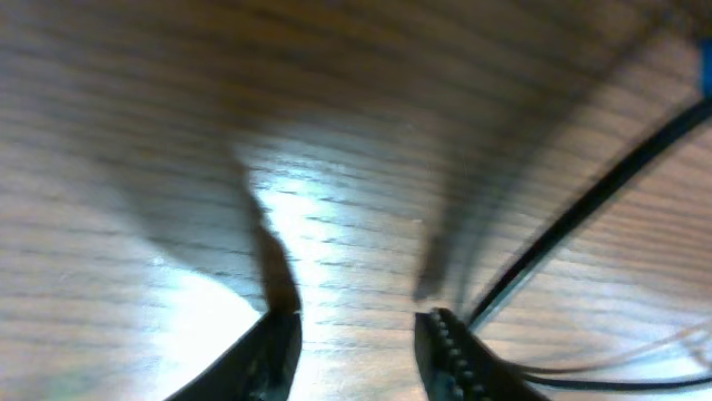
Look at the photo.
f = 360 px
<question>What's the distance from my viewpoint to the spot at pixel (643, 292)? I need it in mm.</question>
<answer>125 mm from the camera.</answer>
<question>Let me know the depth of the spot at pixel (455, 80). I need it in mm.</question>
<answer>The camera is 61 mm from the spot at pixel (455, 80).</answer>
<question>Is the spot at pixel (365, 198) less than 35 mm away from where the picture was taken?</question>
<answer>No</answer>
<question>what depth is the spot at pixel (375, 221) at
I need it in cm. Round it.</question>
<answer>Maybe 8 cm.</answer>
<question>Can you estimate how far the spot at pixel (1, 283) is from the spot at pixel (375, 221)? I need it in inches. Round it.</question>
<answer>3 in</answer>
